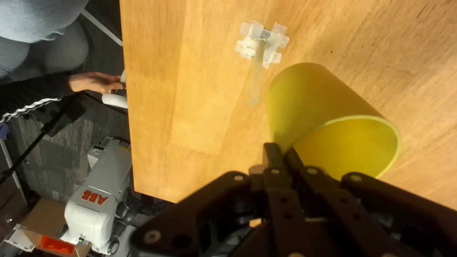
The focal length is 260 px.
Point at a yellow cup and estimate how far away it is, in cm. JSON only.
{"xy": [345, 140], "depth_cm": 19.7}
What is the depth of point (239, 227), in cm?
12.1
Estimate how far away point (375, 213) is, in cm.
11.1
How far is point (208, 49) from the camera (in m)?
0.28
